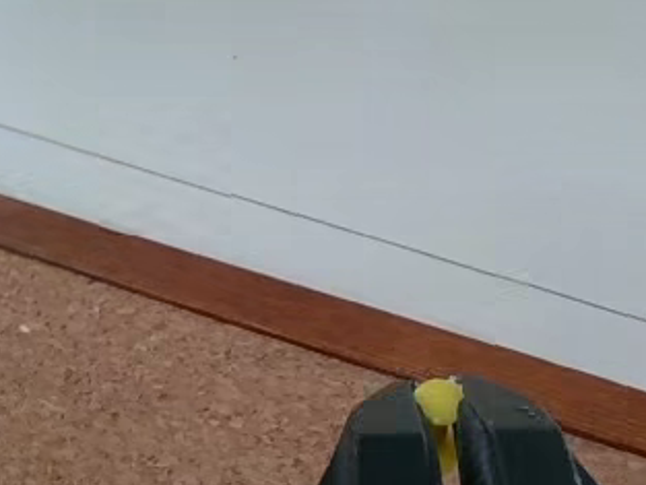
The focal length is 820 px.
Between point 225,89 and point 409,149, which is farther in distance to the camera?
point 225,89

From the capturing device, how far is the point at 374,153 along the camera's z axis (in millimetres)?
280

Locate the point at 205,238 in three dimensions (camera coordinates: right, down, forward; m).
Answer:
(-0.034, -0.001, 0.244)

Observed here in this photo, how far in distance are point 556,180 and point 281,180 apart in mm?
90

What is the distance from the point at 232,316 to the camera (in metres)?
0.20

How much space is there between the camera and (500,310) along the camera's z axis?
0.22 meters

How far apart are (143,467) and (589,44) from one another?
0.27 metres

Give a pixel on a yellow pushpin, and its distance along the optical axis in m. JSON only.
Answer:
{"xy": [434, 397], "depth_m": 0.090}

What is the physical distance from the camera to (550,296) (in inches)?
8.88

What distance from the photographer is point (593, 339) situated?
8.36 inches

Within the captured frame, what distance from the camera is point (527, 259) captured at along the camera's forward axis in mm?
239

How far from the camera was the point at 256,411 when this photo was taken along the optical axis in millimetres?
178

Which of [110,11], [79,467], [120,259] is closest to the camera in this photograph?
[79,467]

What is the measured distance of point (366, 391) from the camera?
0.18 m

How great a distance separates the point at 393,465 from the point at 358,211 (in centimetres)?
18.5

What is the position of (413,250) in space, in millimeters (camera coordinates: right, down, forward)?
(27, 3, 241)

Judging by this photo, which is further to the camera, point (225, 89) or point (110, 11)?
point (110, 11)

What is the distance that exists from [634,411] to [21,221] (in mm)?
165
